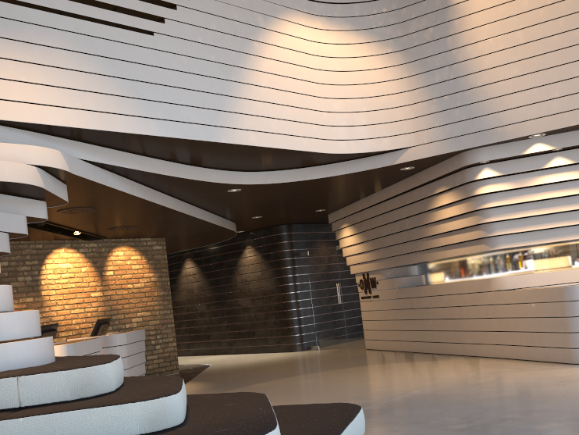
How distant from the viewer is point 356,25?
9174mm

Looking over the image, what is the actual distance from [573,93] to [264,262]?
8.20 metres

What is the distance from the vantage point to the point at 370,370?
9.53 meters

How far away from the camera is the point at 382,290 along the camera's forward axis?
12.2 metres

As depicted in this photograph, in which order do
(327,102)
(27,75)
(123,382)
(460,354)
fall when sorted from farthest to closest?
(460,354) → (327,102) → (27,75) → (123,382)

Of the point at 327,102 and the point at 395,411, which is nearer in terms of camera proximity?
the point at 395,411

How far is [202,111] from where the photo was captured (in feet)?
24.1

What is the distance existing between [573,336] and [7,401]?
647 cm

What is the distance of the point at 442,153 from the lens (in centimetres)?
873

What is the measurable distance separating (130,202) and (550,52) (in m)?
5.25

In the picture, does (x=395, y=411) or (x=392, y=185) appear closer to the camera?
(x=395, y=411)

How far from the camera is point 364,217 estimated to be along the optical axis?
12186 mm

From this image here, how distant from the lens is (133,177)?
25.8 ft

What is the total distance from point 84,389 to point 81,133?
348cm

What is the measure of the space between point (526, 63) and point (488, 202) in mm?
1746

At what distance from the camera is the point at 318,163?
9347 mm

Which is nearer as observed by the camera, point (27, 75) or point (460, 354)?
point (27, 75)

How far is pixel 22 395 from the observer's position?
11.3ft

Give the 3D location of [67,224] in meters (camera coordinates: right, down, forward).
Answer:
(-3.12, 0.10, 9.63)

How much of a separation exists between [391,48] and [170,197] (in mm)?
3500

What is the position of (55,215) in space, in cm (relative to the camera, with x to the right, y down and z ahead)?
(-299, -2, 875)

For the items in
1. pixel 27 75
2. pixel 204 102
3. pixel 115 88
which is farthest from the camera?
pixel 204 102

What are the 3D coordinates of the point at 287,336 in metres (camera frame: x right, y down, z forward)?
(-0.04, 2.51, 14.42)
